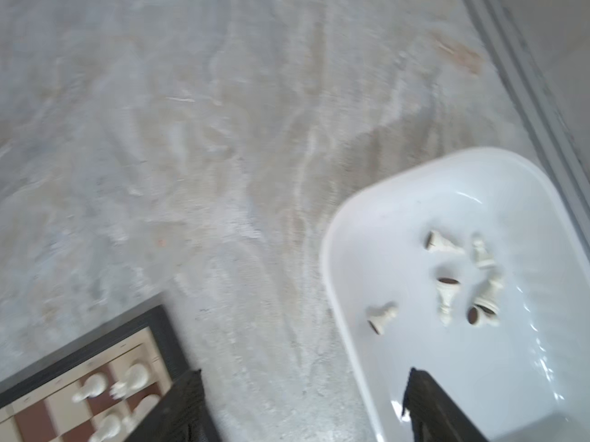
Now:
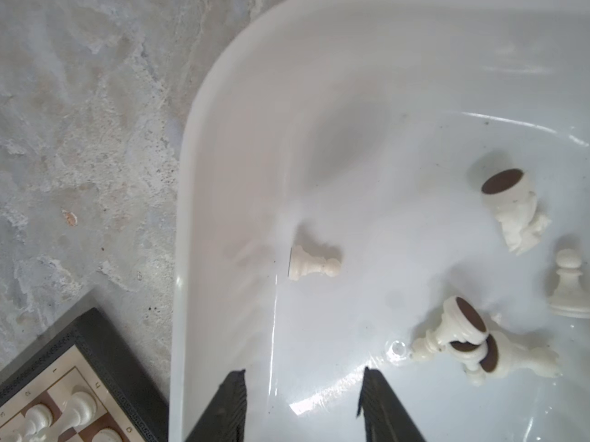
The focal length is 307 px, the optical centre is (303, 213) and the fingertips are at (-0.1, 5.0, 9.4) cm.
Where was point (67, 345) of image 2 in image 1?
[140, 327]
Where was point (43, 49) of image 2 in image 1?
[176, 141]
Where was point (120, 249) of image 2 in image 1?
[191, 266]
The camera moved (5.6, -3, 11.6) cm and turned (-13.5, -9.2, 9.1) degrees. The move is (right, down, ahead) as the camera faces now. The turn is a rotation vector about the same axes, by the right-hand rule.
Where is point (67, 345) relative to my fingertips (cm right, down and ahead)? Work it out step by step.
Same point in image 1: (140, 327)
Lens distortion: small
With the camera's turn undone = (140, 327) rotated by (13.5, 9.2, -9.1) degrees = (218, 263)
Shift in x = 218 - 67 = 151 px
Pixels from centre = 218 - 303 = -85 px
Depth = (focal length * move right - pixels from centre * move ahead) / shift = (307 * 5.6 - (-85) * 11.6) / 151 = (1719.2 - (-986)) / 151 = 2705.2 / 151 = 17.9 cm
Right of the camera ~ -13.8 cm
Down from the camera ~ 7.2 cm
Offset = (right, down, depth) - fingertips = (-13.8, 7.2, 17.9) - (-0.1, 5.0, 9.4) = (-13.7, 2.2, 8.5) cm
Between the fingers? no
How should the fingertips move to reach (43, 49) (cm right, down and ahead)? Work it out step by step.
Same point in image 1: (176, 141)
Lens distortion: small
With the camera's turn undone = (176, 141) rotated by (13.5, 9.2, -9.1) degrees = (208, 84)
Shift in x = 208 - 43 = 165 px
Pixels from centre = 208 - 303 = -95 px
Depth = (focal length * move right - pixels from centre * move ahead) / shift = (307 * 5.6 - (-95) * 11.6) / 165 = (1719.2 - (-1102)) / 165 = 2821.2 / 165 = 17.1 cm
Right of the camera ~ -14.5 cm
Down from the camera ~ -8.6 cm
Offset = (right, down, depth) - fingertips = (-14.5, -8.6, 17.1) - (-0.1, 5.0, 9.4) = (-14.4, -13.6, 7.7) cm
Between the fingers? no
